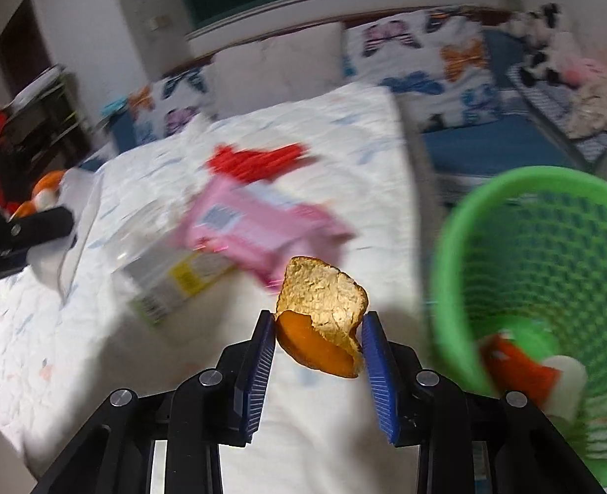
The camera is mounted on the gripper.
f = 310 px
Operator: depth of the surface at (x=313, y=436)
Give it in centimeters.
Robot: 14.2
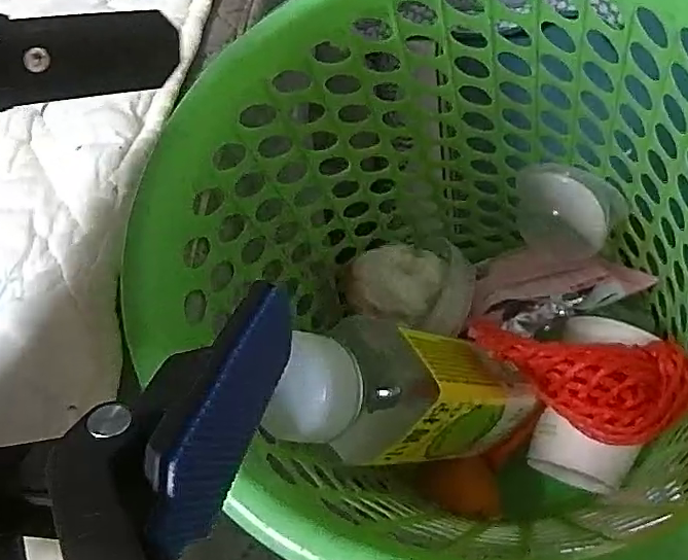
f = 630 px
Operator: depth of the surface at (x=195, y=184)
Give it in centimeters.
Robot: 24.4
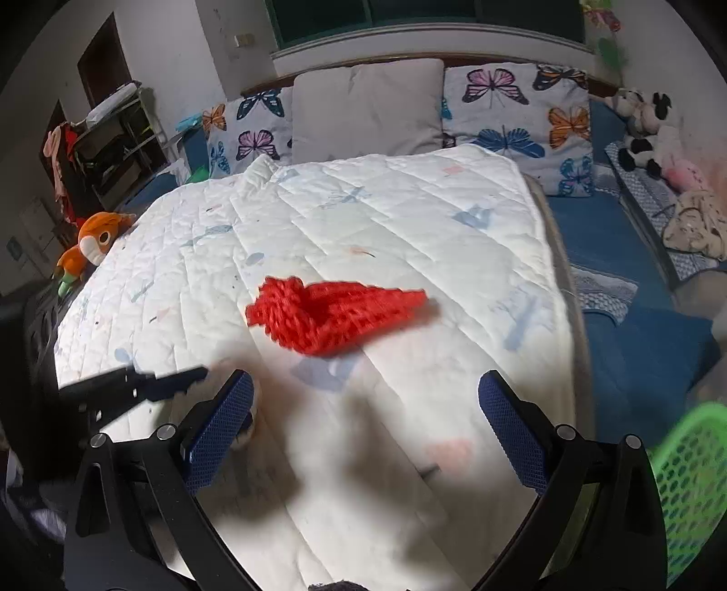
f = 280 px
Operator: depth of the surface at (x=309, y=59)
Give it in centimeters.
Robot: 132.5
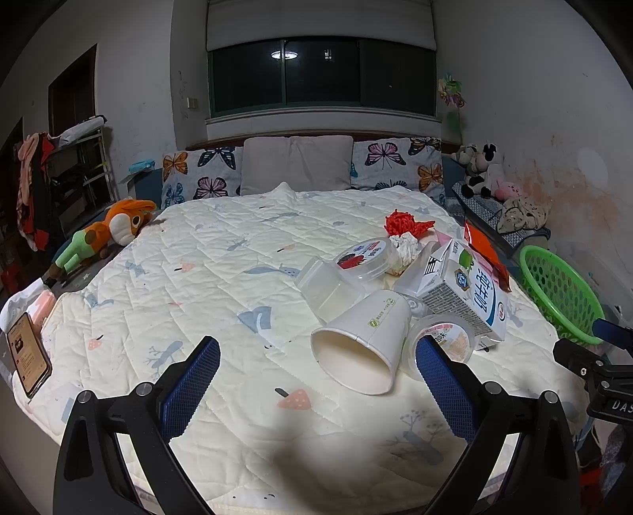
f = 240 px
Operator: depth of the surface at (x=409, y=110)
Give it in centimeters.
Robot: 174.4
